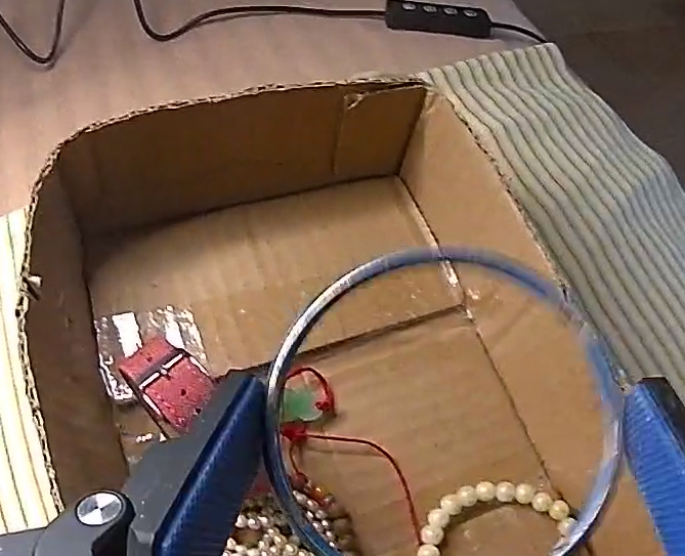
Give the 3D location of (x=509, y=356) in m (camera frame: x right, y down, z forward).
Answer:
(0.068, 0.033, 0.252)

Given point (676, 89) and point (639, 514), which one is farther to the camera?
point (676, 89)

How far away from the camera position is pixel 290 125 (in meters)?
0.258

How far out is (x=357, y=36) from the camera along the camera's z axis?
1.217 ft

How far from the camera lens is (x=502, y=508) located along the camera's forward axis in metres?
0.228

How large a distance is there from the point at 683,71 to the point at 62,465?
1.128 metres

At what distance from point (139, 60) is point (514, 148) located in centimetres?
22.0

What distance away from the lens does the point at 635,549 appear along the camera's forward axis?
19.7 cm

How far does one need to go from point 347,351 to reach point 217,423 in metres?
0.161

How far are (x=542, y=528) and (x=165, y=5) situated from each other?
35.9 centimetres

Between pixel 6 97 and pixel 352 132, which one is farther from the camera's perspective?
pixel 6 97

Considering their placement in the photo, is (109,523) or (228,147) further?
(228,147)

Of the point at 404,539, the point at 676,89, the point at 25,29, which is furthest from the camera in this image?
the point at 676,89

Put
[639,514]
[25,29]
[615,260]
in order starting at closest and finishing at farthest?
[639,514] → [615,260] → [25,29]

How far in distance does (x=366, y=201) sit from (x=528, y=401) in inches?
4.64

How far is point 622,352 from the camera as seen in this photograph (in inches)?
10.89

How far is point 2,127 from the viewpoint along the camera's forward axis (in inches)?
11.96

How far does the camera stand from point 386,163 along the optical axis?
294 millimetres

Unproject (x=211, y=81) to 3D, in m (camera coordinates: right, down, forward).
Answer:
(-0.076, -0.108, 0.337)

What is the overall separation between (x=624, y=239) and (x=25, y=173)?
31.2cm

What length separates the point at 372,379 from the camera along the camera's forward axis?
0.828ft

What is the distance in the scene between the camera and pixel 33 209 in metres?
0.202

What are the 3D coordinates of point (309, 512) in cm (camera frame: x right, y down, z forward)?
(-1.4, 8.6, 22.1)
